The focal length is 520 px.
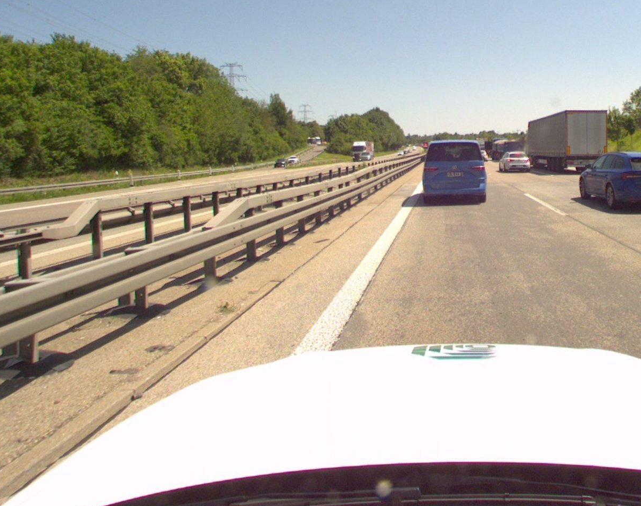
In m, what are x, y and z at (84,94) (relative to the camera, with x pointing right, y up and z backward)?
(-19.03, 13.43, -47.74)

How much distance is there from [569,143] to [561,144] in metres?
1.30

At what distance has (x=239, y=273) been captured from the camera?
287 inches

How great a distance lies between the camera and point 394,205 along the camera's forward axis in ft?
49.8

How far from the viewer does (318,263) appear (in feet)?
25.0

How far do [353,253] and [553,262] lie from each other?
9.94ft

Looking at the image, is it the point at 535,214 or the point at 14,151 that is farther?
the point at 14,151

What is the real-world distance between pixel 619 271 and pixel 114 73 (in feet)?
179

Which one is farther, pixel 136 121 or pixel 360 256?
pixel 136 121

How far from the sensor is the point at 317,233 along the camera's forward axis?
10.6 m

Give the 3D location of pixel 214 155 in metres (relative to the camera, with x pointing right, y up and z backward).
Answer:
(-14.75, 14.49, -81.51)

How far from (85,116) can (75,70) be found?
4776mm

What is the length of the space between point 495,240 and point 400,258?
205 cm

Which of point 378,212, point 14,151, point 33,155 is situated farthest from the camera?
point 33,155

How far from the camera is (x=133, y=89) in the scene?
57468 millimetres

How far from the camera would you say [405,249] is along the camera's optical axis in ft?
26.9

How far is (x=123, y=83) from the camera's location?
52.5 m

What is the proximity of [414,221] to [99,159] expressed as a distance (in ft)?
146

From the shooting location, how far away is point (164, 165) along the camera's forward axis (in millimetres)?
63811

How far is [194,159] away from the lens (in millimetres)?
73825

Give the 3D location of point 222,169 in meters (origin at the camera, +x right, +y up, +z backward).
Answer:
(-12.71, 11.58, -75.92)

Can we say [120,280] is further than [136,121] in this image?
No

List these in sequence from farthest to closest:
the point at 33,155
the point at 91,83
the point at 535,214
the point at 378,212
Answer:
the point at 91,83 > the point at 33,155 > the point at 378,212 > the point at 535,214
